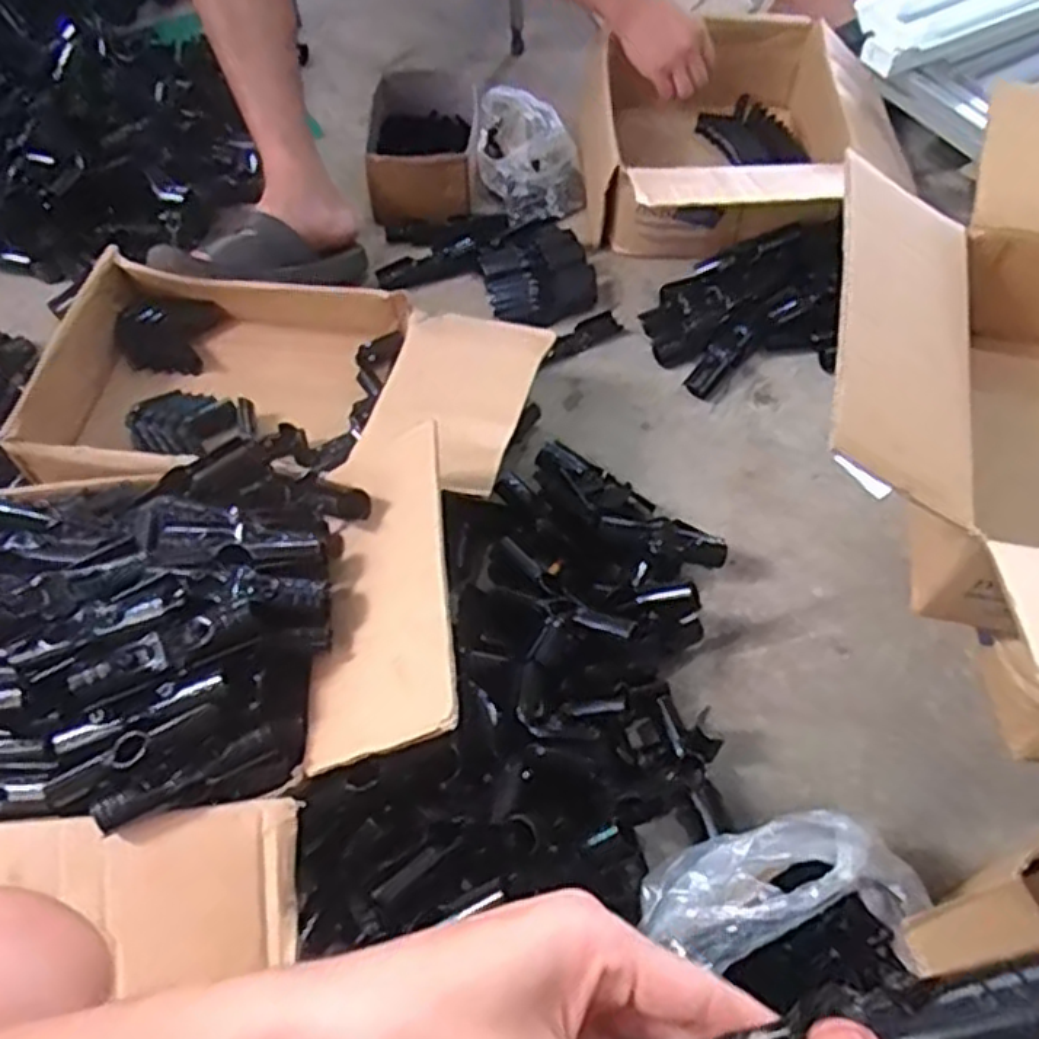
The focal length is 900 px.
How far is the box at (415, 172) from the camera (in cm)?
121.0
